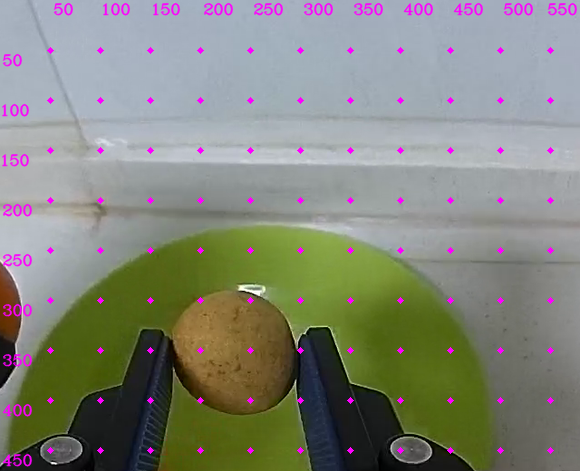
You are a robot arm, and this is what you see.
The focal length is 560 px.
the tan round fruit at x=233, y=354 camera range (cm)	11
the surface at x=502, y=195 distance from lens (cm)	30
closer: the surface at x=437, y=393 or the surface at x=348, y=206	surface at x=437, y=393
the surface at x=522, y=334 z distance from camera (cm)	27
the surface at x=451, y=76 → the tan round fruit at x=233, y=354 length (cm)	21
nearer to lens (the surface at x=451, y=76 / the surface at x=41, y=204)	surface at x=451, y=76
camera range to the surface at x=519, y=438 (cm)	23
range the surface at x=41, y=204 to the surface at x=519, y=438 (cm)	33
